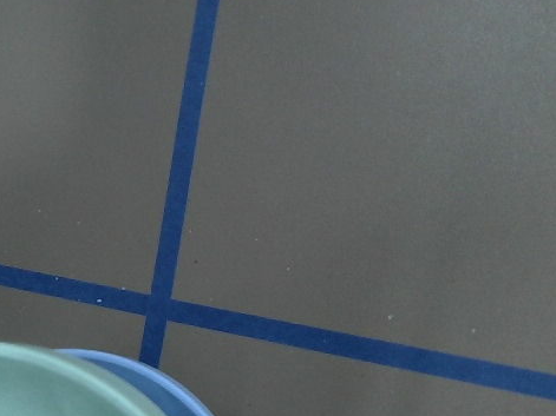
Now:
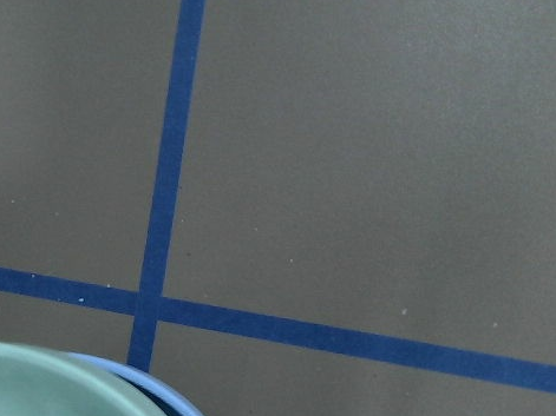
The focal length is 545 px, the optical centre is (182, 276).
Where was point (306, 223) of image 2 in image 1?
[304, 234]
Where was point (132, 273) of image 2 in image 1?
[145, 278]
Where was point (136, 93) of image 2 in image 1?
[150, 112]
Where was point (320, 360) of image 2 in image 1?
[314, 359]
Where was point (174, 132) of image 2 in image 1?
[184, 149]
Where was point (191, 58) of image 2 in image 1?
[202, 81]
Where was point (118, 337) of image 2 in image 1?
[132, 335]
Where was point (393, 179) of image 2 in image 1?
[384, 196]
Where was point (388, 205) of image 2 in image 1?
[379, 220]
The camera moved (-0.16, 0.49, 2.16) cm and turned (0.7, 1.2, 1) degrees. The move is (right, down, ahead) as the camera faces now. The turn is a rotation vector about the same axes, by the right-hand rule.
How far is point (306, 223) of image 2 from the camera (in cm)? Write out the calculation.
In image 1: (304, 234)
Lens distortion: small
Corrected for the turn = (304, 234) rotated by (-0.7, -1.2, -1) degrees = (291, 239)
Shift in y = 239 − 223 = 16 px
Pixels from centre = 239 − 276 = -37 px
Depth = (focal length × move down − pixels from centre × move ahead) ÷ shift = (545 × 0.49 − (-37) × 2.16) ÷ 16 = (267.05 − (-79.92)) ÷ 16 = 346.97 ÷ 16 = 21.7 cm
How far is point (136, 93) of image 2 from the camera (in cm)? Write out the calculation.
In image 1: (150, 112)
Lens distortion: small
Corrected for the turn = (150, 112) rotated by (-0.7, -1.2, -1) degrees = (136, 120)
Shift in y = 120 − 93 = 27 px
Pixels from centre = 120 − 276 = -156 px
Depth = (focal length × move down − pixels from centre × move ahead) ÷ shift = (545 × 0.49 − (-156) × 2.16) ÷ 27 = (267.05 − (-336.96)) ÷ 27 = 604.01 ÷ 27 = 22.4 cm
